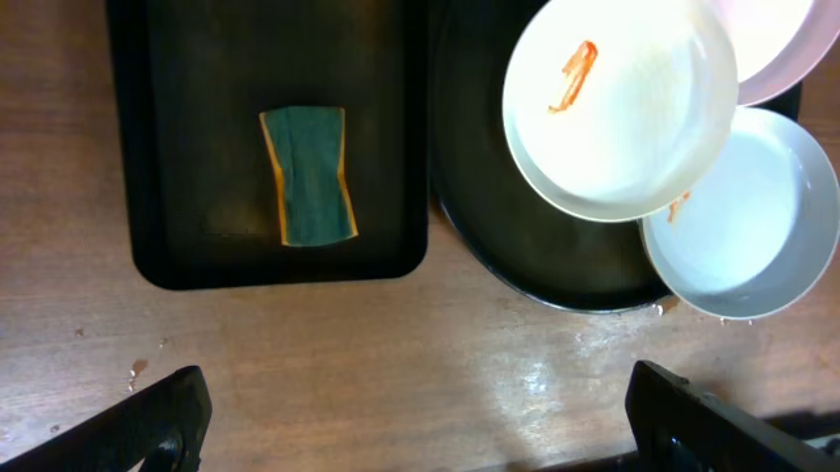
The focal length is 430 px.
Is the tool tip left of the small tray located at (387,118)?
Nope
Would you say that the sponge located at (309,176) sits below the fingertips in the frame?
Nope
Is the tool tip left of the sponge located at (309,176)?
Nope
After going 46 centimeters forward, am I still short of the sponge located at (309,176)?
Nope
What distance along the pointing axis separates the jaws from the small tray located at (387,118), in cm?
25.3
